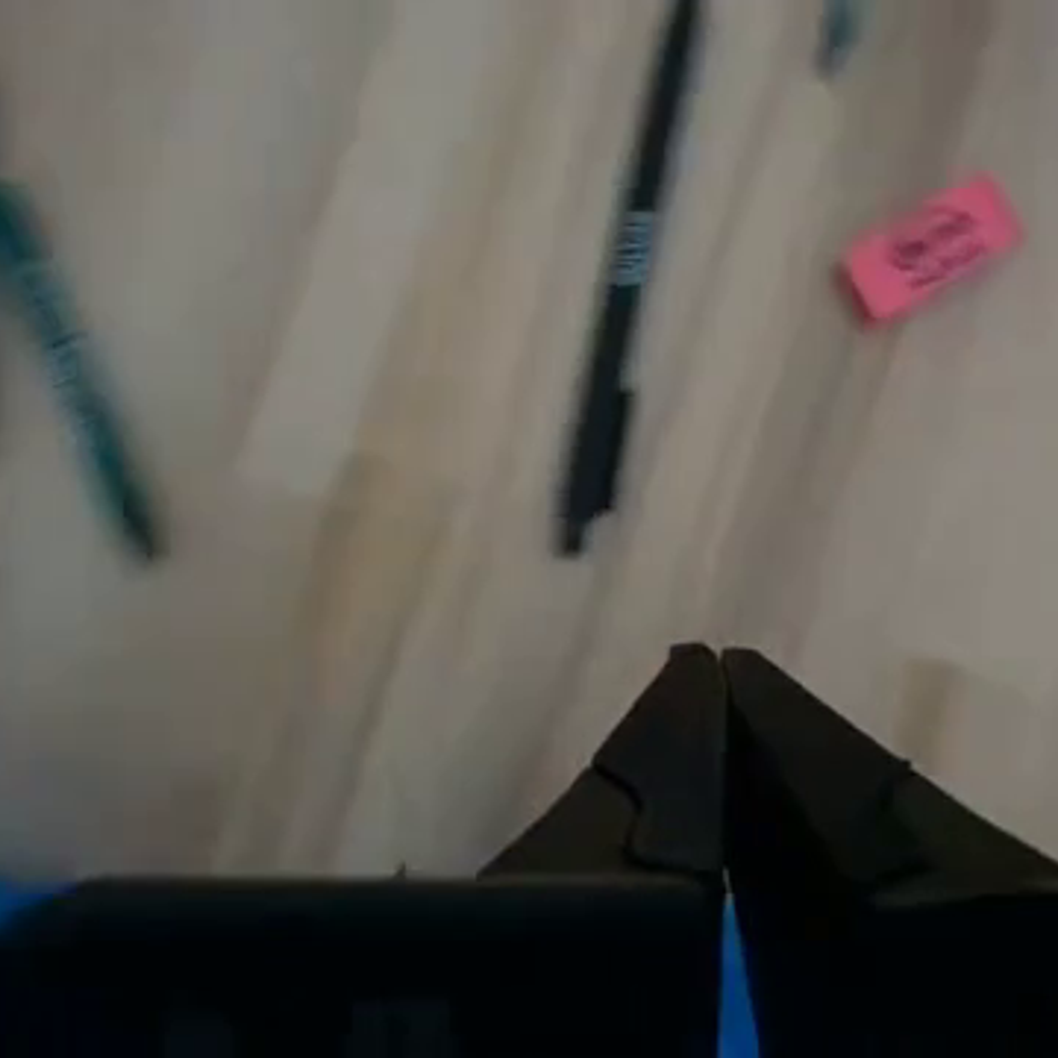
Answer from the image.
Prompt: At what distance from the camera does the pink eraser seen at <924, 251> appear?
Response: Somewhere near 239 millimetres.

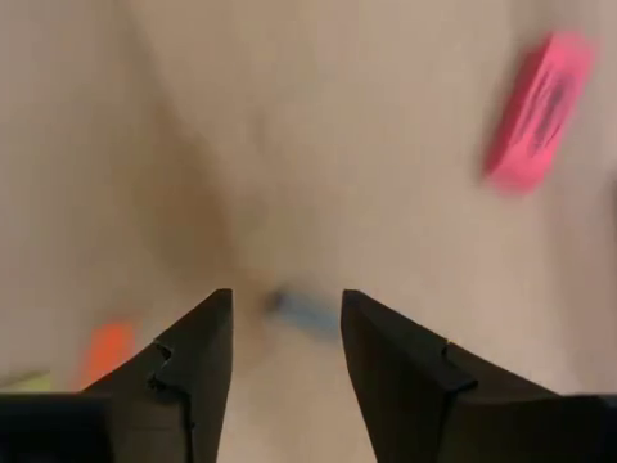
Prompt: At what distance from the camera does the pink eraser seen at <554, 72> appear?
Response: Somewhere near 132 millimetres.

